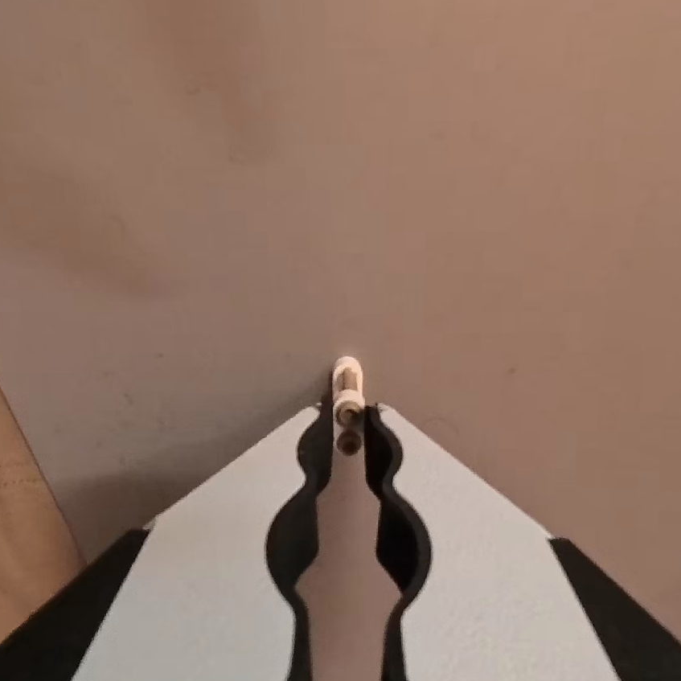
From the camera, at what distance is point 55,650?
71 millimetres

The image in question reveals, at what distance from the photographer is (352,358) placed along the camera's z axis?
170 mm

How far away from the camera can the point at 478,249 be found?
6.48 inches

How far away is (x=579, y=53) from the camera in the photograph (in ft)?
0.493

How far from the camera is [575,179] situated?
6.31 inches

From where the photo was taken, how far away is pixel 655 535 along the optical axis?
0.209 metres

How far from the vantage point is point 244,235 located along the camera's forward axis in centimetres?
15.8
